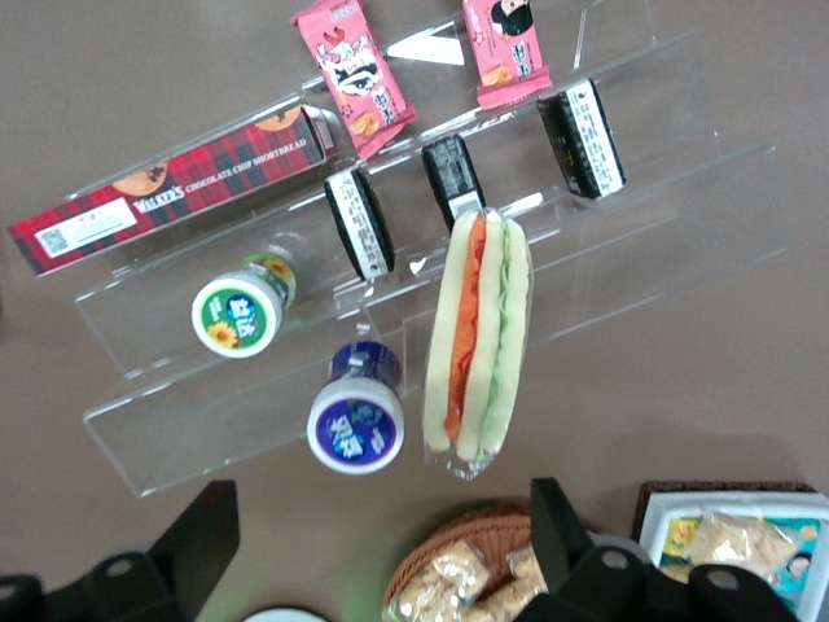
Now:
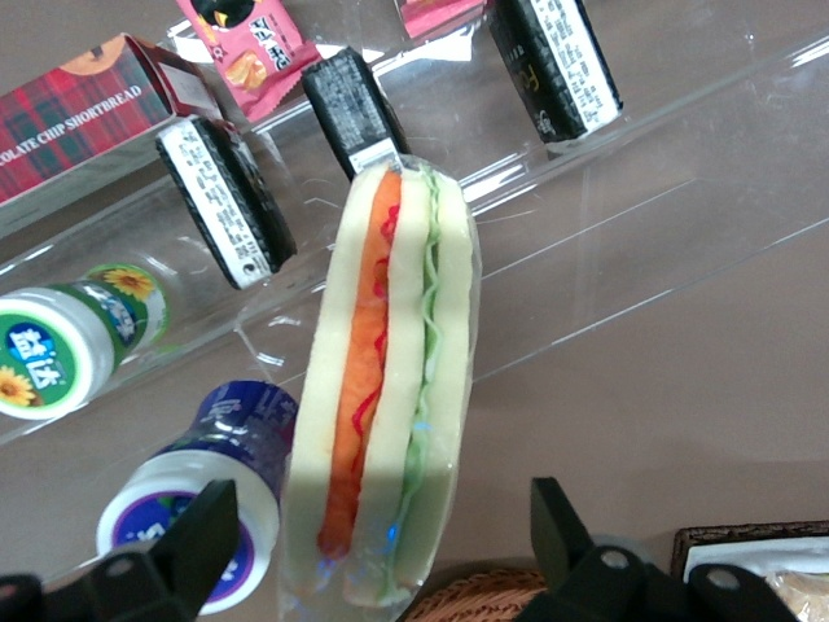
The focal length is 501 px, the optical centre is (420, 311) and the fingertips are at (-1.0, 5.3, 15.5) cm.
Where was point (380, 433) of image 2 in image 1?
[474, 371]
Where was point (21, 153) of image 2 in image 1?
[220, 178]
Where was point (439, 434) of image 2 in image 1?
[507, 376]
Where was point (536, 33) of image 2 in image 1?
[575, 133]
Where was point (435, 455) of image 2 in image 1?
[505, 388]
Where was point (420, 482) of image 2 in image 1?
[496, 401]
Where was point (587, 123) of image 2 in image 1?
[602, 191]
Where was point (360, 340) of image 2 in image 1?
[463, 319]
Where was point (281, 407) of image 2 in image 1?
[391, 359]
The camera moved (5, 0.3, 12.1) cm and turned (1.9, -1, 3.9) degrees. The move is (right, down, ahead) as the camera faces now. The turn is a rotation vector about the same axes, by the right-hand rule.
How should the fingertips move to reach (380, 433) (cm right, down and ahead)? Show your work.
Match in image 1: (474, 371)
Lens distortion: small
Without the rotation = (474, 371) rotated by (-1.9, 1, -3.9) degrees = (488, 384)
Disparity in x = 488 - 380 = 108 px
Pixels from centre = 488 - 420 = 68 px
Depth = (focal length * move right - pixels from centre * move ahead) / disparity = (501 * 5 - 68 * 12.1) / 108 = (2505 - 822.8) / 108 = 1682.2 / 108 = 15.6 cm
Right of the camera = (x - centre x) * depth / focal length = (380 - 420) * 15.6 / 501 = -1.2 cm
Down from the camera = (y - centre y) * depth / focal length = (433 - 311) * 15.6 / 501 = 3.8 cm
Offset = (right, down, depth) - fingertips = (-1.2, 3.8, 15.6) - (-1.0, 5.3, 15.5) = (-0.2, -1.5, 0.1) cm
Between the fingers? maybe
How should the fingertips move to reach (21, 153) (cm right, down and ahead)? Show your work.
Match in image 1: (220, 178)
Lens distortion: small
Without the rotation = (220, 178) rotated by (-1.9, 1, -3.9) degrees = (224, 210)
Disparity in x = 224 - 21 = 203 px
Pixels from centre = 224 - 420 = -196 px
Depth = (focal length * move right - pixels from centre * move ahead) / disparity = (501 * 5 - (-196) * 12.1) / 203 = (2505 - (-2371.6)) / 203 = 4876.6 / 203 = 24.0 cm
Right of the camera ≈ -19.4 cm
Down from the camera ≈ -7.7 cm
Offset = (right, down, depth) - fingertips = (-19.4, -7.7, 24.0) - (-1.0, 5.3, 15.5) = (-18.4, -13.0, 8.5) cm
Between the fingers? no
